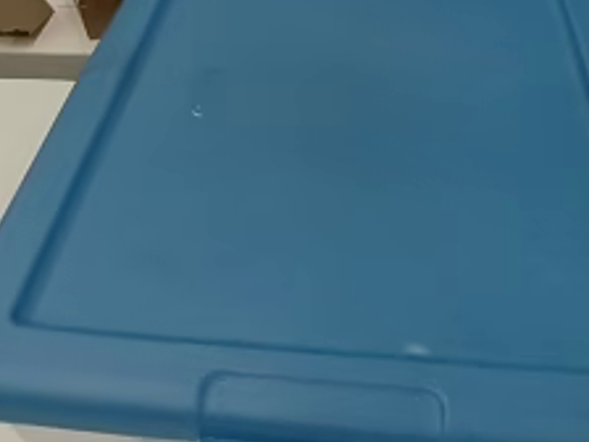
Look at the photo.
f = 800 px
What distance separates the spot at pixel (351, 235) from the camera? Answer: ~335 mm
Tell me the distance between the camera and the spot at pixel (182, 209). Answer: ~348 mm
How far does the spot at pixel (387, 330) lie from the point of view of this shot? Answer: ~298 mm
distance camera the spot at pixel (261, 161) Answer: ~373 mm
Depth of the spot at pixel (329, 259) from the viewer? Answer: ~325 mm
